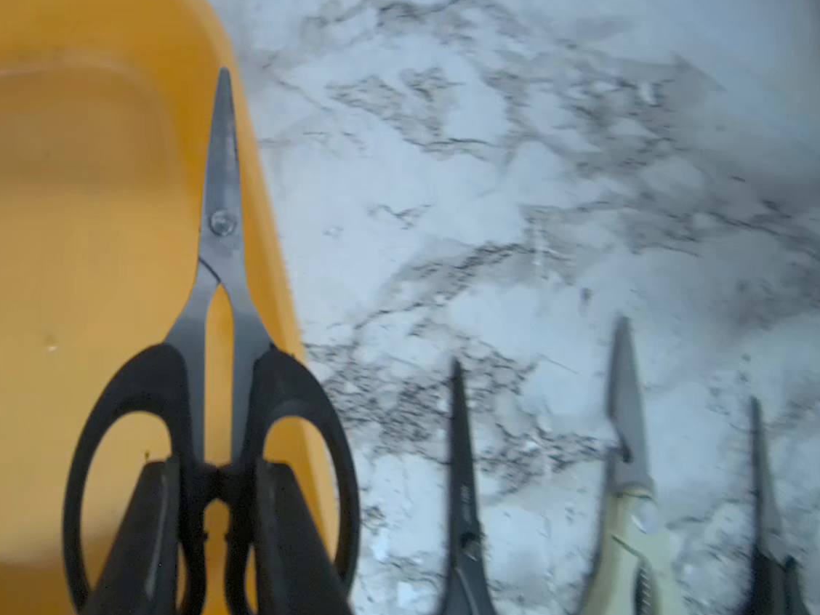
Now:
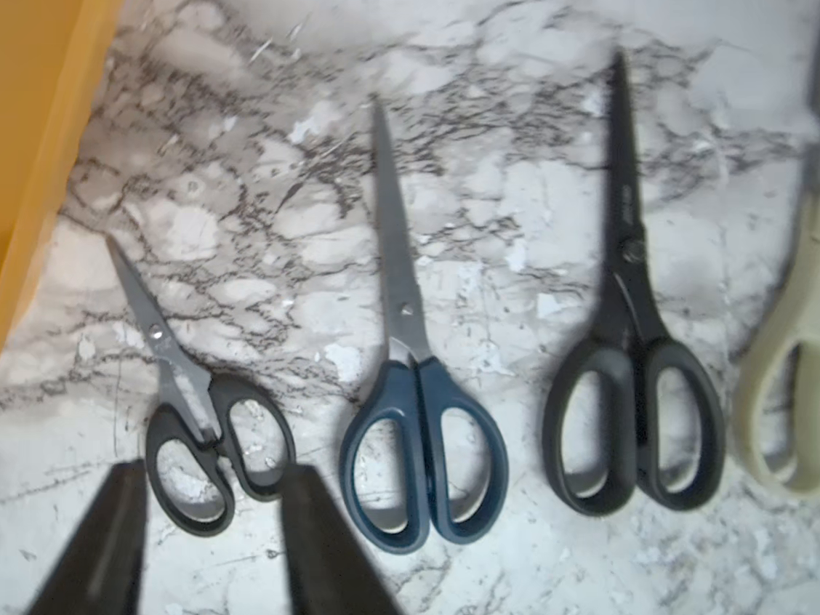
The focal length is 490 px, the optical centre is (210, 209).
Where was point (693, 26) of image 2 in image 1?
[523, 342]
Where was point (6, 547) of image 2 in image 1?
out of view
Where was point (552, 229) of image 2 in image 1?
[411, 519]
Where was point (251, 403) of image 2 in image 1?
out of view
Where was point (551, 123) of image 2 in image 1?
[412, 420]
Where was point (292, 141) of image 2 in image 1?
hidden
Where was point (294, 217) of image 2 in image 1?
hidden
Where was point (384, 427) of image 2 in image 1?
out of view
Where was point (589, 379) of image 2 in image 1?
out of view
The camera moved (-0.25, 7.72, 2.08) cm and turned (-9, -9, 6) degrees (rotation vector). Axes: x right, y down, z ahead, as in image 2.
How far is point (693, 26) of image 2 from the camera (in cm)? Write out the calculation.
Same point in image 1: (523, 342)
Lens distortion: small, but non-square pixels can throw off triangulation
Depth: about 19.9 cm
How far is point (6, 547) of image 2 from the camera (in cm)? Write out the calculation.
Same point in image 1: out of view, so can't triangulate
Depth: about 19.8 cm
